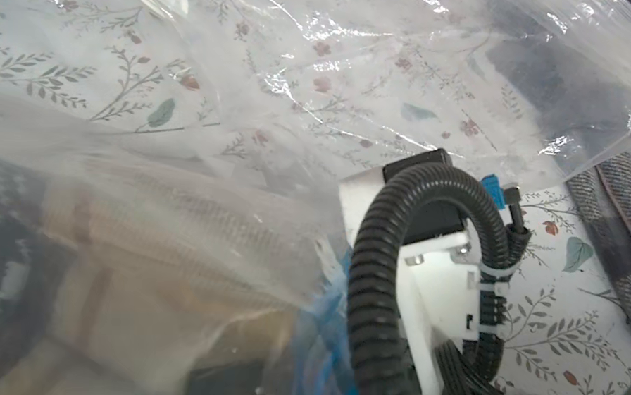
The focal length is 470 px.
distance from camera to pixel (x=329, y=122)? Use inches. I'd say 14.6in.
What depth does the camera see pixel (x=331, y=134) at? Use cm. Its depth is about 36.3cm.
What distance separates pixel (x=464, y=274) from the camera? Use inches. Close to 5.9in.
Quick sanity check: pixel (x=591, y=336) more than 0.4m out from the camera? No
